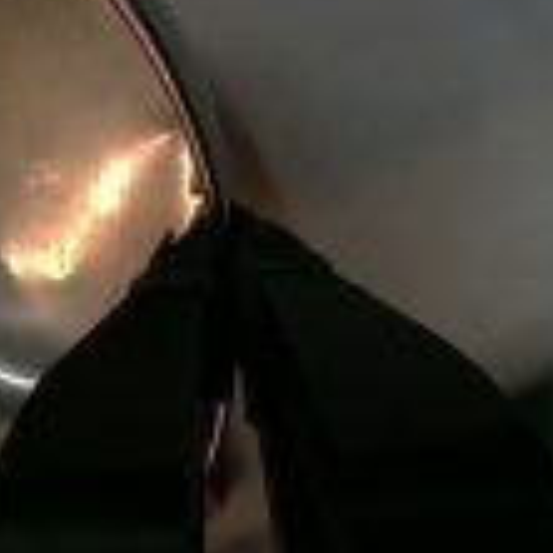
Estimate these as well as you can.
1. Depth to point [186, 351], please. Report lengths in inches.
Approximately 3.8 in.
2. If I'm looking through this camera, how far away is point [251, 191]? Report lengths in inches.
9.1 in or so.
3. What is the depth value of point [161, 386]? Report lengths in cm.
That's 8.9 cm.
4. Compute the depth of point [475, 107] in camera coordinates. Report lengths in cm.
20.7 cm or so.
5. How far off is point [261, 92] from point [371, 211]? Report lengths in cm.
It comes to 4.0 cm.
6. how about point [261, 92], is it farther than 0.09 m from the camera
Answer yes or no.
yes
